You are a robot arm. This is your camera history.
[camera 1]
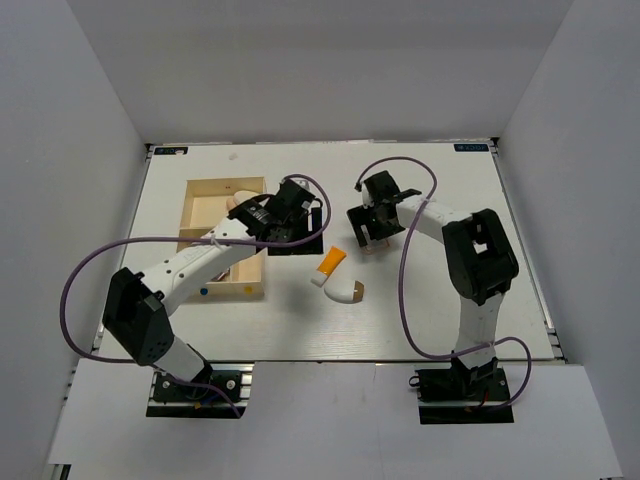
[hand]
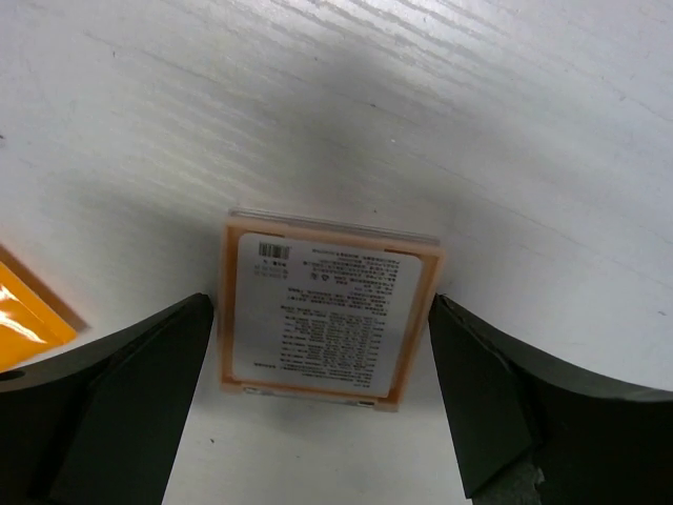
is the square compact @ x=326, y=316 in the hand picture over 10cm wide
No
